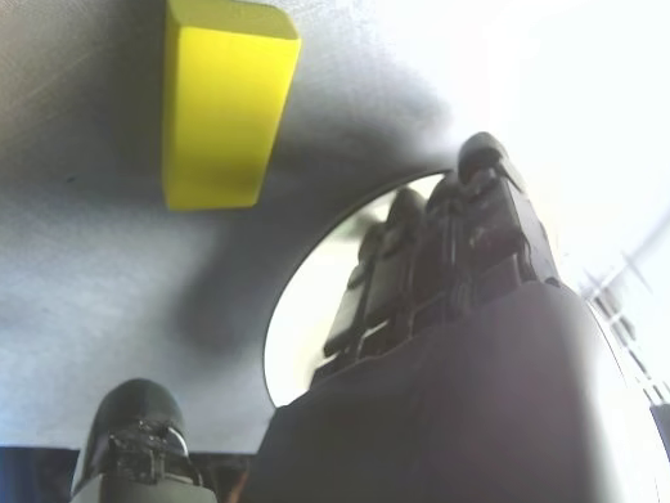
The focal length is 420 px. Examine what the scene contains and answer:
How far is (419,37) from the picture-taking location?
0.137 m

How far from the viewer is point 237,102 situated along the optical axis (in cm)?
11.1

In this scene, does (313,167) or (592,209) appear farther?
(592,209)

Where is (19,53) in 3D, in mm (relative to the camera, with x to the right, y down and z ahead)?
(-70, -44, 97)

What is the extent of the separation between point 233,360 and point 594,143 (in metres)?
0.266

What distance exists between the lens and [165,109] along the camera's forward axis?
116 millimetres

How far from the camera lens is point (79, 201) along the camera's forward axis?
137 millimetres

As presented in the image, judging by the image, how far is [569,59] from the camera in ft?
0.572

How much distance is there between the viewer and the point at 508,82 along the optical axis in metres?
0.171

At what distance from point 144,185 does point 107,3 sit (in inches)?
2.28

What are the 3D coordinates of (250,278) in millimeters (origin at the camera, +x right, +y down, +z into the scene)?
(-43, 14, 216)

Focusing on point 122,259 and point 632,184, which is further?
point 632,184

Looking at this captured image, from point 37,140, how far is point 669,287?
0.618 meters

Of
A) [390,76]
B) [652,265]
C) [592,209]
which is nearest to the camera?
[390,76]

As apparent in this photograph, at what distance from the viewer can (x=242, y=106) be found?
11.3 centimetres

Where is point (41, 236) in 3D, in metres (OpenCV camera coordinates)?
(-0.098, -0.005, 0.143)

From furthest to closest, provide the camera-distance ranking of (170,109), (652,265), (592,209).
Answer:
1. (652,265)
2. (592,209)
3. (170,109)

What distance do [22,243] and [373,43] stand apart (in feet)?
0.429

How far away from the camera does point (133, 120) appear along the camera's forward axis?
122mm

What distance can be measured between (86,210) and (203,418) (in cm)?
31.2

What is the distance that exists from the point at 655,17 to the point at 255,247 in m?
0.192

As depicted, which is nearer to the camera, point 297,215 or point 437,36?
point 437,36

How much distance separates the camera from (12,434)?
26.4 centimetres
